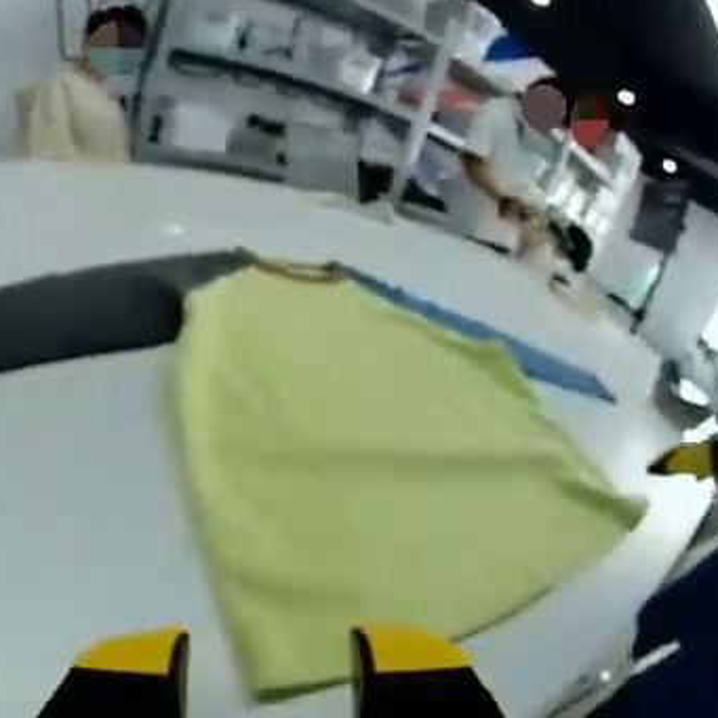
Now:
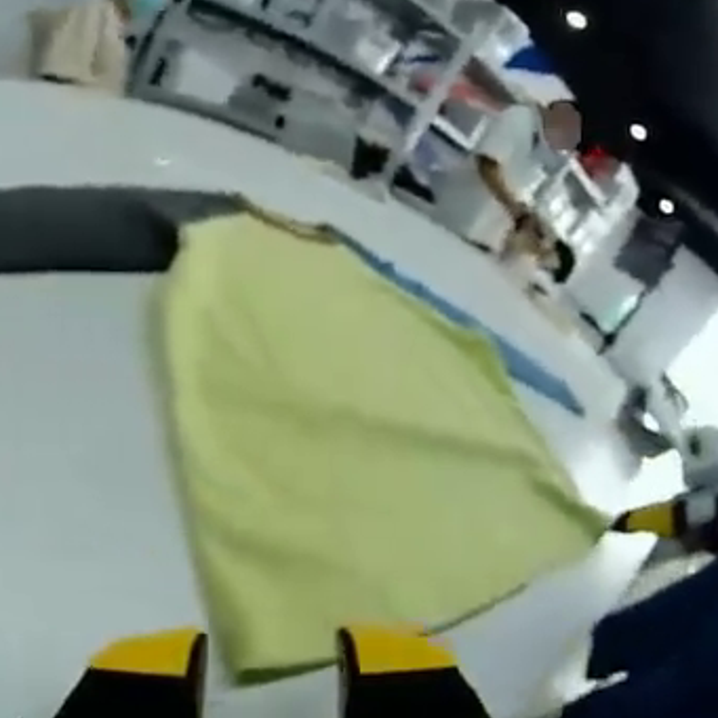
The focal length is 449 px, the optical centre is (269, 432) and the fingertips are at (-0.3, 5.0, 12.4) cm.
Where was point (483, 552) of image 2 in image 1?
[506, 562]
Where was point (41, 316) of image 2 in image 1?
[66, 402]
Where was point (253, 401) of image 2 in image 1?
[264, 454]
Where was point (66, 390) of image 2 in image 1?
[95, 466]
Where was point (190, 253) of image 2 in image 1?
[196, 319]
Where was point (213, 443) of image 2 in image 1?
[230, 499]
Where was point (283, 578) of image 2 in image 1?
[304, 611]
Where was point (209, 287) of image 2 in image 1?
[216, 349]
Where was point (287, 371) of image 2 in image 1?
[298, 419]
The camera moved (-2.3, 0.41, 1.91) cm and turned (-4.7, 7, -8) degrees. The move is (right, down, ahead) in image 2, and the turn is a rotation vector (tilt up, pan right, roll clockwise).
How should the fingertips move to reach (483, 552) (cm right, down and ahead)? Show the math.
Same point in image 1: (506, 562)
Lens distortion: noticeable, but triangulation still works here
With the camera's turn undone = (506, 562) rotated by (4.7, -7, 8) degrees = (420, 543)
Disparity in x = 420 − 483 = -63 px
Pixels from centre = 420 − 269 = 151 px
Depth = (focal length × move right − pixels from centre × move ahead) / disparity = (449 × (-2.3) − 151 × 1.91) / (-63) = (-1032.7 − 288.41) / (-63) = -1321.11 / (-63) = 21.0 cm
Right of the camera ≈ 11.2 cm
Down from the camera ≈ 6.3 cm
Offset = (right, down, depth) − fingertips = (11.2, 6.3, 21.0) − (-0.3, 5.0, 12.4) = (11.5, 1.3, 8.6) cm
Between the fingers? no
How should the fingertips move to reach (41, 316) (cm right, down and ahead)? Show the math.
Same point in image 1: (66, 402)
Lens distortion: too large to triangulate
Depth by eye ≈ 18.8 cm
Right of the camera ≈ -10.8 cm
Down from the camera ≈ -5.5 cm
Offset = (right, down, depth) − fingertips = (-10.8, -5.5, 18.8) − (-0.3, 5.0, 12.4) = (-10.5, -10.5, 6.4) cm
Between the fingers? no
